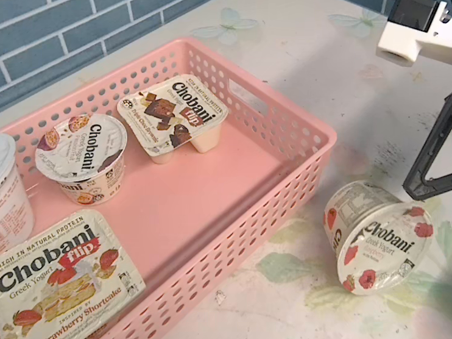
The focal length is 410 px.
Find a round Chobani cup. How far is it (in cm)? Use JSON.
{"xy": [380, 231], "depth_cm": 33.9}
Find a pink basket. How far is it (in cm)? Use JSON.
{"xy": [193, 213], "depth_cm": 44.0}
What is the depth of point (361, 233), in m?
0.335
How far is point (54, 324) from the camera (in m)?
0.323
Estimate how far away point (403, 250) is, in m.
0.351
